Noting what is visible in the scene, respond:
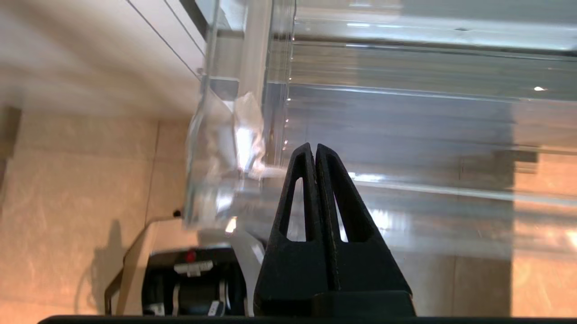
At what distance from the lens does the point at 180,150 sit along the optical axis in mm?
1207

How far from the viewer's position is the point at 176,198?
3.917ft

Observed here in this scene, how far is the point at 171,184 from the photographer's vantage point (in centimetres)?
120.3
